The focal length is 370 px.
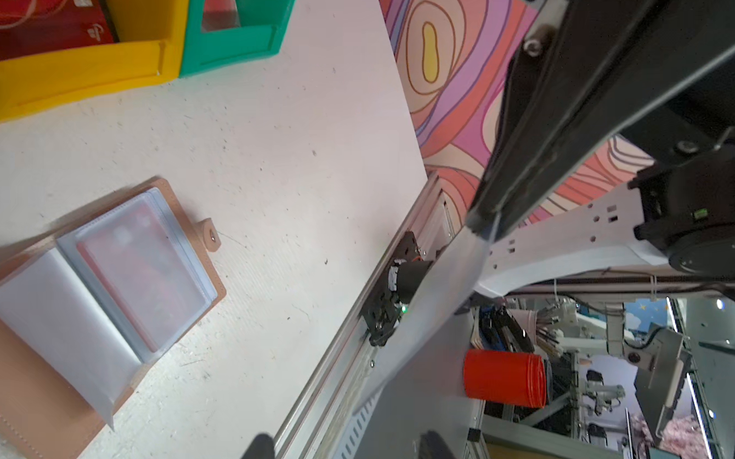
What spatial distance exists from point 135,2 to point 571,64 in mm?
266

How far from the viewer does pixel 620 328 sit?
0.824 metres

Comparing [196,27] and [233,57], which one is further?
[233,57]

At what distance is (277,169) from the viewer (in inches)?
15.22

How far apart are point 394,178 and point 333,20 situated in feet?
0.779

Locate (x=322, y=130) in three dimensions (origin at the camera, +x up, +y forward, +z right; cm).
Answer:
(11.4, 46.3, -5.7)

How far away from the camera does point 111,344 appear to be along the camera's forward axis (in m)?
0.225

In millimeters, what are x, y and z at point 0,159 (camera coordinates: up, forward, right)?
(36, 196, -206)

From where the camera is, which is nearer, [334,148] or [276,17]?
[276,17]

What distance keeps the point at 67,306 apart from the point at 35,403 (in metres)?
0.050

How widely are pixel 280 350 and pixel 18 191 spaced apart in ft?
0.789

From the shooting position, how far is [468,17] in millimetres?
649

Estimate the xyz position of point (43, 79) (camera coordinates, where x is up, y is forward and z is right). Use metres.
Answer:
(0.073, 0.185, -0.169)

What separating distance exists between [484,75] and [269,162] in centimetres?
47.2

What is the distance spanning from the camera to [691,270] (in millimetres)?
316

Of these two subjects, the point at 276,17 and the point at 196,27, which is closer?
the point at 196,27

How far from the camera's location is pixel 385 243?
0.580m

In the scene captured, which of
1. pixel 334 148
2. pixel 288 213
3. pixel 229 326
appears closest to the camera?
pixel 229 326

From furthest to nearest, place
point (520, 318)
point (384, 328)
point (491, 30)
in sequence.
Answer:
point (520, 318) > point (491, 30) > point (384, 328)

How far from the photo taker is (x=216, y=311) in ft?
1.010

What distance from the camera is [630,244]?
1.066ft

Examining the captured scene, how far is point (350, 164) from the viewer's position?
513mm

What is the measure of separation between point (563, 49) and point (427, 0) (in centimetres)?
65.8
